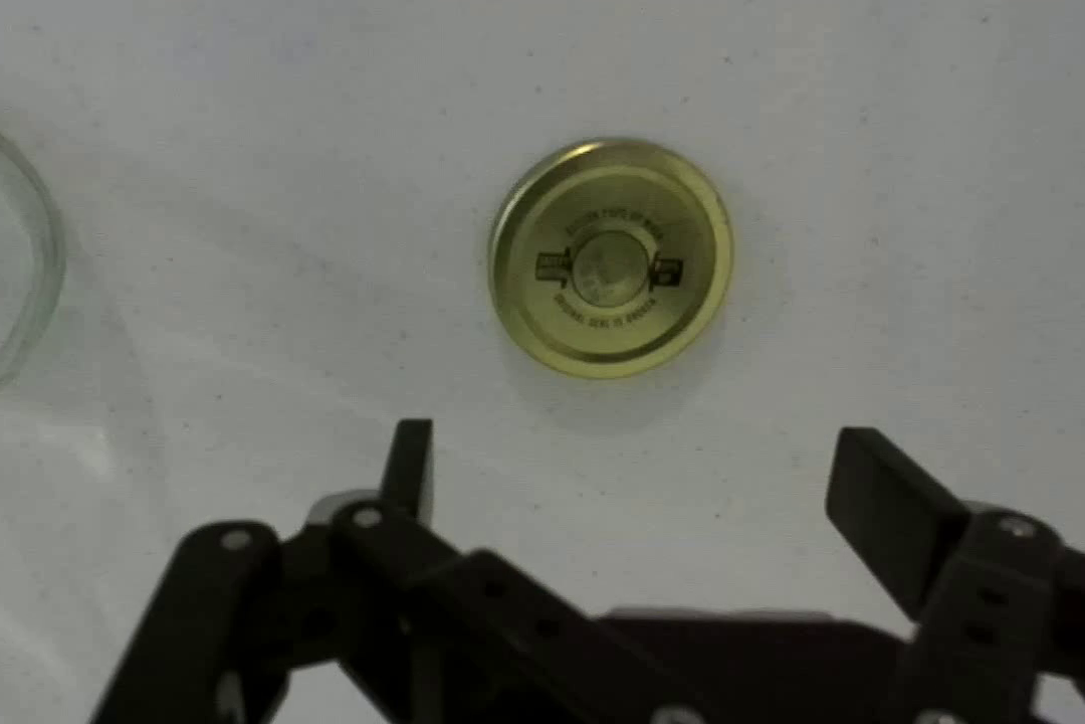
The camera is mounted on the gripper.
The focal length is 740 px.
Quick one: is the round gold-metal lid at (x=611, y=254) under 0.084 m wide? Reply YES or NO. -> YES
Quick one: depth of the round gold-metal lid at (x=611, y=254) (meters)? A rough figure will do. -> roughly 0.20 m
